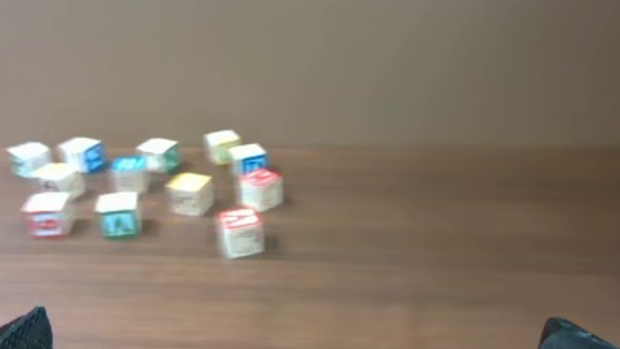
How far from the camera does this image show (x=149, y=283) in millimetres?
402

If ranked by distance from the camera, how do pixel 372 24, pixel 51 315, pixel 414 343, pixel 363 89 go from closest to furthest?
pixel 414 343, pixel 51 315, pixel 372 24, pixel 363 89

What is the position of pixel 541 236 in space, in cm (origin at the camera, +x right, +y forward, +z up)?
(20.9, 46.1, -5.6)

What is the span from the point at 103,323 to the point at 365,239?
0.227 meters

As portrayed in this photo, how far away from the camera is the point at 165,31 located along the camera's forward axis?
575mm

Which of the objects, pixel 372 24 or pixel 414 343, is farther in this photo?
pixel 372 24

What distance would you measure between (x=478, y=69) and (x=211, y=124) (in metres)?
0.331

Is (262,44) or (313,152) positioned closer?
(262,44)

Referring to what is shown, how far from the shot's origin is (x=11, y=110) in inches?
24.55

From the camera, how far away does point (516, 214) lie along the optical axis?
1.620 ft

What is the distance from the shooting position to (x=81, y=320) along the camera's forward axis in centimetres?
36.5

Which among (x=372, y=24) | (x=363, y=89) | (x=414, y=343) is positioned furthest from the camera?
(x=363, y=89)

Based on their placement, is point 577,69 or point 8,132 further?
point 8,132

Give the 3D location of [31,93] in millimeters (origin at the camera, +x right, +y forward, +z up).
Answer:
(-348, 612, 101)

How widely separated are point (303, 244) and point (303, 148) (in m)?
0.206

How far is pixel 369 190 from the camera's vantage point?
0.538m

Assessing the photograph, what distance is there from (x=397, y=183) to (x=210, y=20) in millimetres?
281

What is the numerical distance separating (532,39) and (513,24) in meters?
0.030

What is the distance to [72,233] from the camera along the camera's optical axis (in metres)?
0.465

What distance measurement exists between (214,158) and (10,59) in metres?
0.279

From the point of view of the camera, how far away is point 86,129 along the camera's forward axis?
635 mm

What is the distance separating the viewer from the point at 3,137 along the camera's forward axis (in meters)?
0.641

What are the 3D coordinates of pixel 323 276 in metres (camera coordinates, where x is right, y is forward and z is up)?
(0.010, 0.411, -0.082)
